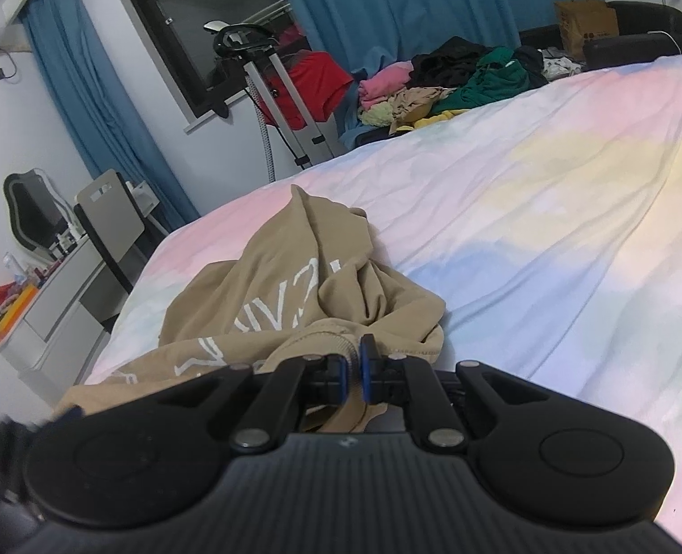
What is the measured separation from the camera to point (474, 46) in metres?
1.03

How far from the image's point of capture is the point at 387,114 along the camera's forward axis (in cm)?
112.8

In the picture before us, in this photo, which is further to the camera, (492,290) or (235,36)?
(235,36)

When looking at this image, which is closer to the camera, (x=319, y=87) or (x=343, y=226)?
(x=343, y=226)

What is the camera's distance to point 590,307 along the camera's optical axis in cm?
19.3

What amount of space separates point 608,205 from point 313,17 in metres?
1.42

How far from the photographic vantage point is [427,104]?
1.00 meters

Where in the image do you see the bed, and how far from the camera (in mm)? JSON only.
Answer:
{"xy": [545, 200], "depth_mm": 288}

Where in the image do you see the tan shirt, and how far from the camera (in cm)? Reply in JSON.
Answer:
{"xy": [273, 289], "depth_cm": 28.4}

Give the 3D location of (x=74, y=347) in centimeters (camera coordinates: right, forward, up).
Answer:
(-100.9, 93.9, -27.9)

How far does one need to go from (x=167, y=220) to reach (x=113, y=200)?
56.6cm

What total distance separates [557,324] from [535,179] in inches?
7.79

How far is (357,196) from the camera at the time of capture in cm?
46.0

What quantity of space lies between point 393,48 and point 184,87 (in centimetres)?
114.6

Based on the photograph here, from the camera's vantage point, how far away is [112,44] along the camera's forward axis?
1.17 meters

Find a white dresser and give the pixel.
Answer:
(44, 308)

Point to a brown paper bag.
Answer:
[586,21]

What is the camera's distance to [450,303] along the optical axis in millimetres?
259

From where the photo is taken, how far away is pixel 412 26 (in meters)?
1.16

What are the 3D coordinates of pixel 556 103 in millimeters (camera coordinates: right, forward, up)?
(345, 396, 276)

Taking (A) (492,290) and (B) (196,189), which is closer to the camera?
(A) (492,290)
